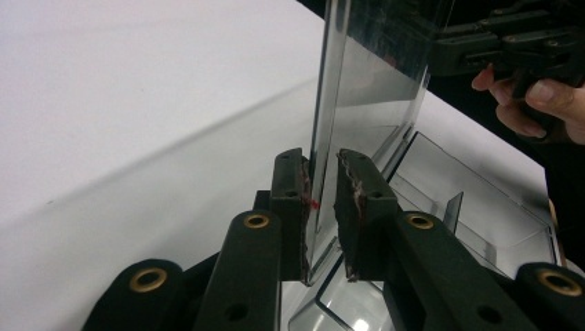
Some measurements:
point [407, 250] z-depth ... 2.5 in
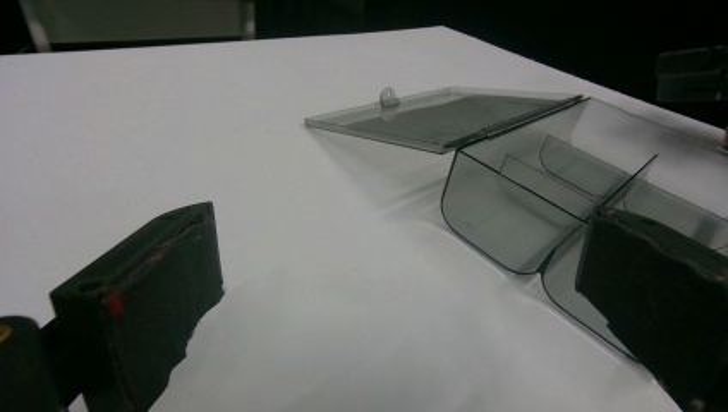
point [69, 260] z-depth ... 6.1 in
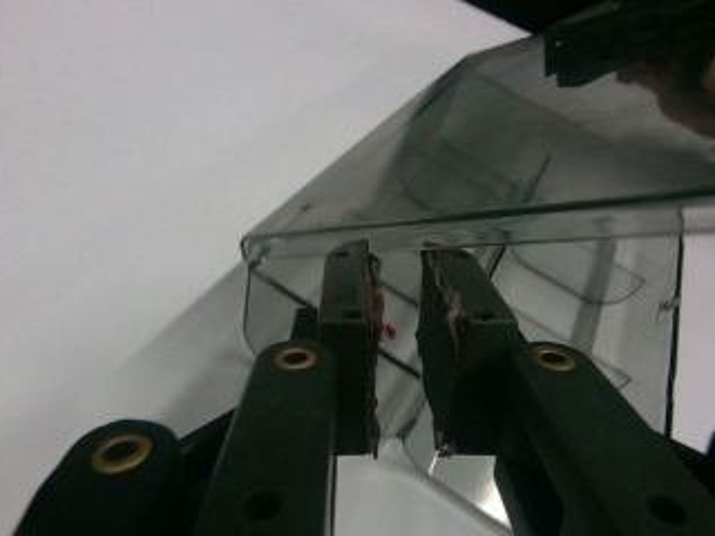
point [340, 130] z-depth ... 10.6 in
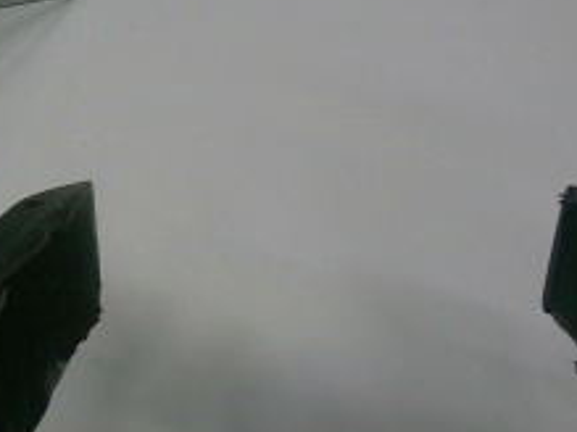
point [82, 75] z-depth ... 8.0 in
